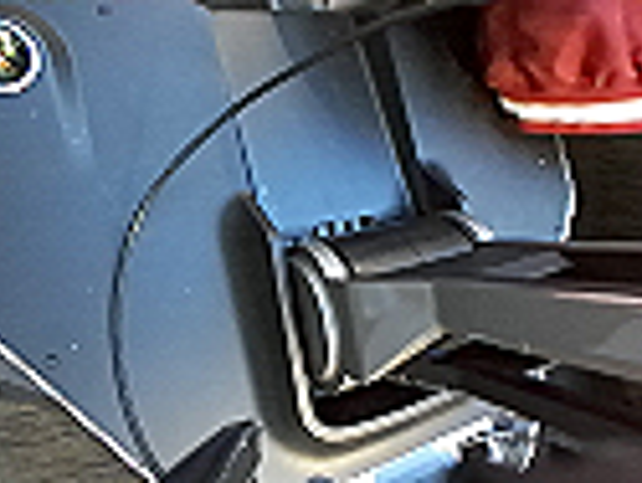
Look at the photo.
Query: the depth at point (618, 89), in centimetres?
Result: 43.5 centimetres
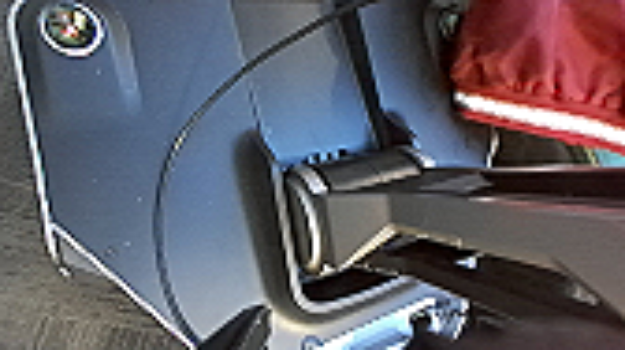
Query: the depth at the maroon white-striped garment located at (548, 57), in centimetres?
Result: 40.3 centimetres
